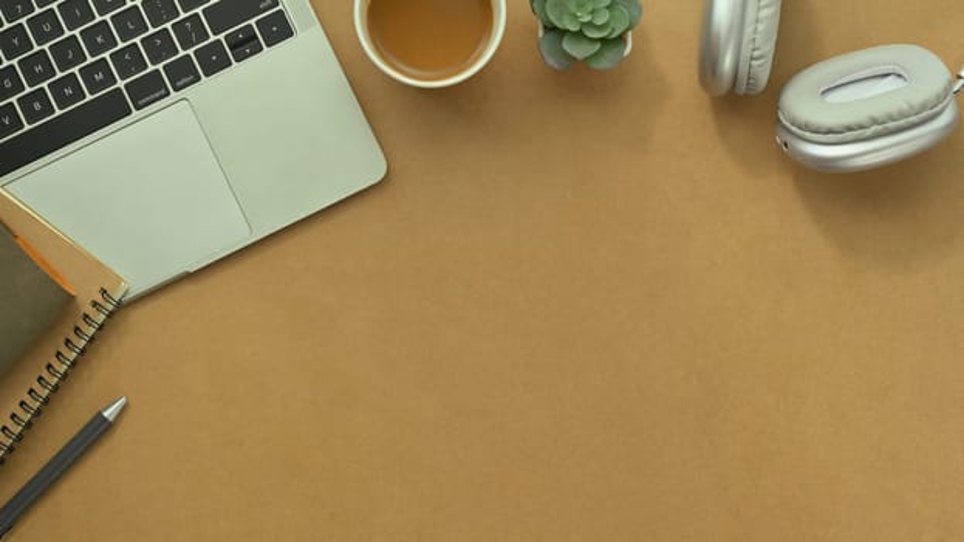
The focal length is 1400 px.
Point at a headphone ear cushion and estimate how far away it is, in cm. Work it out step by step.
Location: (870, 102)
Endpoints: (779, 113), (952, 78)
Apparent size = √((952 − 779)² + (113 − 78)²) = 177 px
Real size ≈ 9.2 cm
Depth = focal length × real size ÷ apparent size = 1400 × 9.2 ÷ 177 = 72.8 cm
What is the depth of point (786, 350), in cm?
79.3
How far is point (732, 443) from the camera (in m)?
0.797
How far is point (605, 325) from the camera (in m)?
0.794
